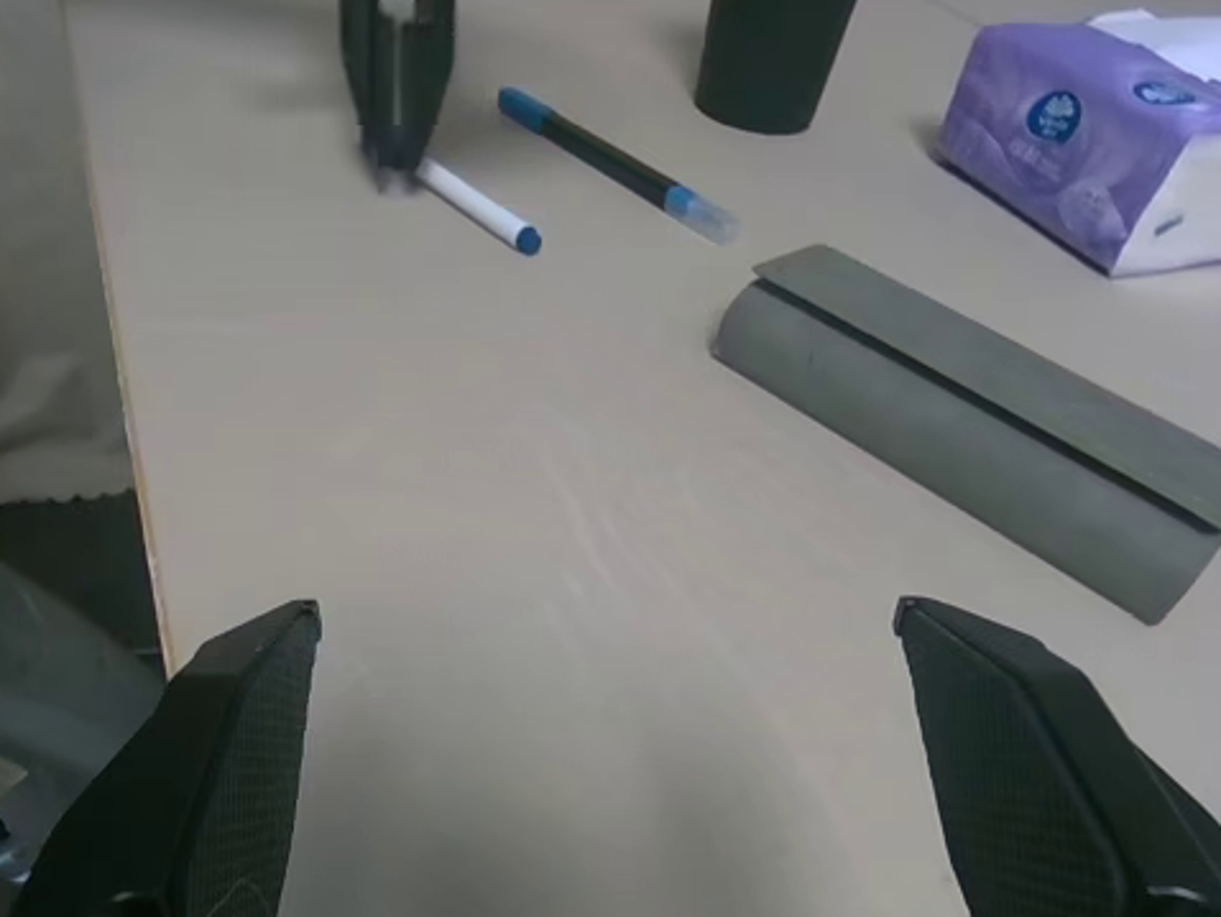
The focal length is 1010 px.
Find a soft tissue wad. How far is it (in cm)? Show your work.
Pixel: (1145, 164)
Edges: (1079, 252), (1166, 59)
Apparent size = √((1166 − 1079)² + (252 − 59)²) = 212 px
Physical size ≈ 8.4 cm
Depth = focal length × physical size ÷ apparent size = 1010 × 8.4 ÷ 212 = 40.0 cm
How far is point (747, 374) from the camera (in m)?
0.339
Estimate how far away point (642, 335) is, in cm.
35.0
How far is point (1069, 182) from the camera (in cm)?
43.4
